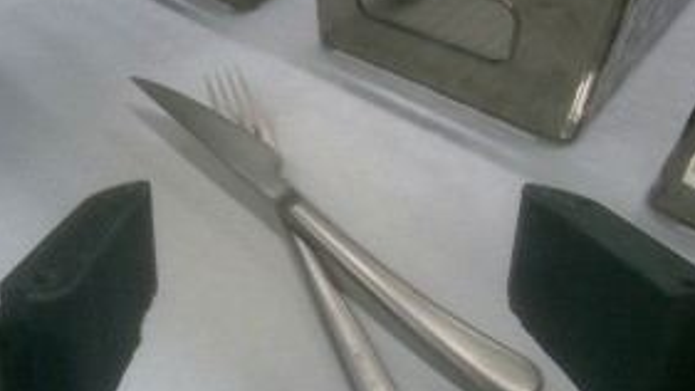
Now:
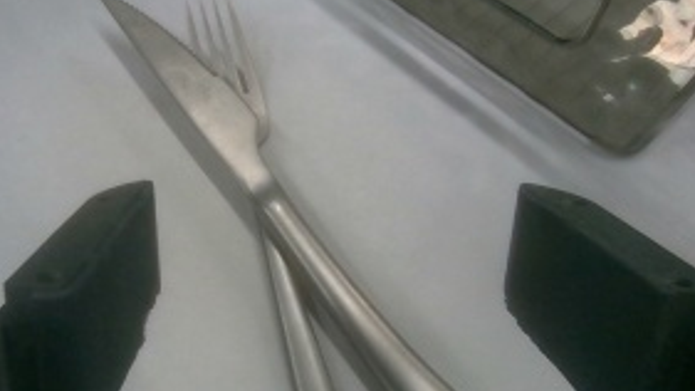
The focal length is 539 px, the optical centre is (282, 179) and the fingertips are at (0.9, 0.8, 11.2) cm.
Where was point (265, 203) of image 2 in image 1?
[289, 206]
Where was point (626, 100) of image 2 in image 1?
[555, 101]
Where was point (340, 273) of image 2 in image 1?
[356, 249]
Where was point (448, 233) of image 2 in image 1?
[439, 215]
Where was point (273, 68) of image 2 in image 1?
[277, 118]
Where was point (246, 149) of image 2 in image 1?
[266, 172]
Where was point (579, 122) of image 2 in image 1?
[525, 124]
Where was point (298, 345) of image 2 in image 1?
[328, 307]
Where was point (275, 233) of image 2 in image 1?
[300, 227]
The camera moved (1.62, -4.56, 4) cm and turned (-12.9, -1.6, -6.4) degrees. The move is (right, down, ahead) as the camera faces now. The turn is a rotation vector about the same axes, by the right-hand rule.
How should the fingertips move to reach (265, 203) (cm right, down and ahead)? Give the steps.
In image 1: (289, 206)
Lens distortion: small
Corrected for the turn = (289, 206) rotated by (12.9, 1.6, 6.4) degrees = (308, 85)
Parallax in y = 85 - 203 = -118 px
Pixels from centre = 85 - 179 = -94 px
Depth = (focal length * move down - pixels from centre * move ahead) / parallax = (539 * (-4.56) - (-94) * 4) / (-118) = (-2457.84 - (-376)) / (-118) = -2081.84 / (-118) = 17.6 cm
Right of the camera = (x - centre x) * depth / focal length = (265 - 282) * 17.6 / 539 = -0.6 cm
Down from the camera = (y - centre y) * depth / focal length = (203 - 179) * 17.6 / 539 = 0.8 cm
Offset = (right, down, depth) - fingertips = (-0.6, 0.8, 17.6) - (0.9, 0.8, 11.2) = (-1.5, 0.0, 6.4) cm
Is that point where the fingertips would close? no
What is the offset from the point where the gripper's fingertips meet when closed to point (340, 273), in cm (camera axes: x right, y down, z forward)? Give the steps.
In image 1: (356, 249)
Lens distortion: small
Corrected for the turn = (356, 249) rotated by (12.9, 1.6, 6.4) degrees = (370, 136)
Parallax in y = 136 - 273 = -137 px
Pixels from centre = 136 - 179 = -43 px
Depth = (focal length * move down - pixels from centre * move ahead) / parallax = (539 * (-4.56) - (-43) * 4) / (-137) = (-2457.84 - (-172)) / (-137) = -2285.84 / (-137) = 16.7 cm
Right of the camera = (x - centre x) * depth / focal length = (340 - 282) * 16.7 / 539 = 1.8 cm
Down from the camera = (y - centre y) * depth / focal length = (273 - 179) * 16.7 / 539 = 2.9 cm
Offset = (right, down, depth) - fingertips = (1.8, 2.9, 16.7) - (0.9, 0.8, 11.2) = (0.9, 2.1, 5.5) cm
Is that point where the fingertips would close? no
